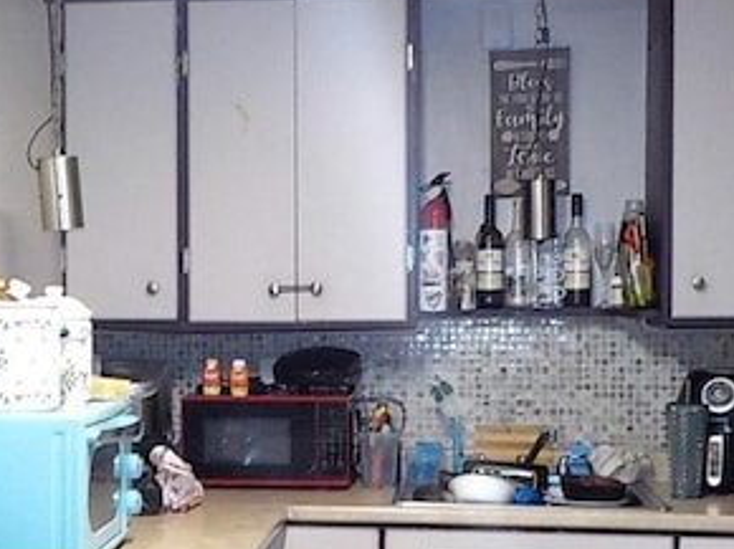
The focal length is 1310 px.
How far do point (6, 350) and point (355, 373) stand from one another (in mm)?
1417

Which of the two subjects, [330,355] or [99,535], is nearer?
[99,535]

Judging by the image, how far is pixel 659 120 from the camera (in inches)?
136

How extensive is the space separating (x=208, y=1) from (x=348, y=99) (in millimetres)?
452

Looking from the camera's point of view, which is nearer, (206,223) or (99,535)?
(99,535)

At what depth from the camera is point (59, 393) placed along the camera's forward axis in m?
2.36

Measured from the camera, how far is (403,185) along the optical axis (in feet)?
11.2

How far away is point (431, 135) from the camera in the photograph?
3.78 m

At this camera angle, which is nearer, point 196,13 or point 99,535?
point 99,535

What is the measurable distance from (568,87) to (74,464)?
6.64 feet

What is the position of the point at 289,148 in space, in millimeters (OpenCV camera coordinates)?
(-203, -327, 3446)

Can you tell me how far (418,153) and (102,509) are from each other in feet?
4.71

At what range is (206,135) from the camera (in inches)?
136

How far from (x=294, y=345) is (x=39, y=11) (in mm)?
1154

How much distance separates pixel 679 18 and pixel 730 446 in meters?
1.08

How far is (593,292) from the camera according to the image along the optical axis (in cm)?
363

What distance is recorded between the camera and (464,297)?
360 centimetres

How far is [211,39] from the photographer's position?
3.47m

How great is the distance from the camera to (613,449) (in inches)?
143

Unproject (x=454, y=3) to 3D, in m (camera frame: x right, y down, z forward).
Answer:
(0.24, -0.75, 3.79)

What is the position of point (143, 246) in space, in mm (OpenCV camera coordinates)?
(-593, -75, 3459)
